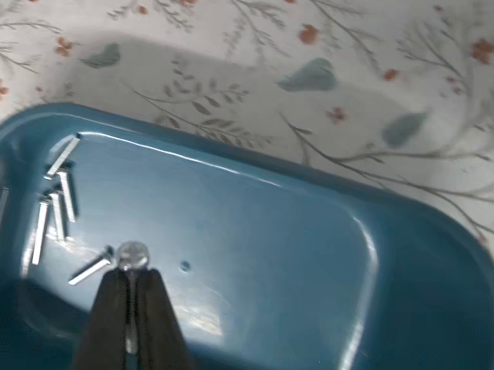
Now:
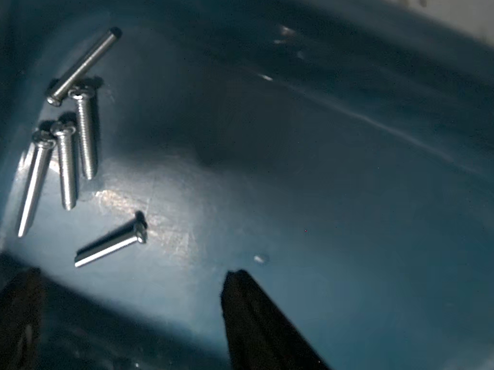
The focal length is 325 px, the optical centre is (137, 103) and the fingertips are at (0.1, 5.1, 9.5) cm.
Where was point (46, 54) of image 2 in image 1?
[42, 152]
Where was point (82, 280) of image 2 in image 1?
[75, 294]
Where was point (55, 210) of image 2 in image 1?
[55, 246]
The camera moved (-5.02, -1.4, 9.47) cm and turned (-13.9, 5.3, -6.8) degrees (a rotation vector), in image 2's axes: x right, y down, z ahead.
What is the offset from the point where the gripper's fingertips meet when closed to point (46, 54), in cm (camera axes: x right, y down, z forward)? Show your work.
Same point in image 1: (42, 152)
Lens distortion: small
With the camera's turn undone = (42, 152) rotated by (13.9, -5.3, 6.8) degrees = (8, 59)
Shift in x = 8 − 46 = -38 px
Pixels from centre = 8 − 137 = -129 px
Depth = (focal length × move right − pixels from centre × move ahead) / shift = (325 × (-5.02) − (-129) × 9.47) / (-38) = (-1631.5 − (-1221.63)) / (-38) = -409.87 / (-38) = 10.8 cm
Right of the camera = (x − centre x) × depth / focal length = (46 − 137) × 10.8 / 325 = -3.0 cm
Down from the camera = (y − centre y) × depth / focal length = (54 − 103) × 10.8 / 325 = -1.6 cm
Offset = (right, down, depth) − fingertips = (-3.0, -1.6, 10.8) − (0.1, 5.1, 9.5) = (-3.1, -6.7, 1.3) cm
Between the fingers? no
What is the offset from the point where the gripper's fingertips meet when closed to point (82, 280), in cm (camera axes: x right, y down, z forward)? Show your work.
Same point in image 1: (75, 294)
Lens distortion: small
With the camera's turn undone = (75, 294) rotated by (13.9, -5.3, 6.8) degrees = (35, 193)
Shift in y = 193 − 280 = -87 px
Pixels from centre = 193 − 103 = 90 px
Depth = (focal length × move down − pixels from centre × move ahead) / shift = (325 × (-1.4) − 90 × 9.47) / (-87) = (-455 − 852.3) / (-87) = -1307.3 / (-87) = 15.0 cm
Right of the camera ≈ -2.6 cm
Down from the camera ≈ 7.6 cm
Offset = (right, down, depth) − fingertips = (-2.6, 7.6, 15.0) − (0.1, 5.1, 9.5) = (-2.7, 2.5, 5.5) cm
Between the fingers? no
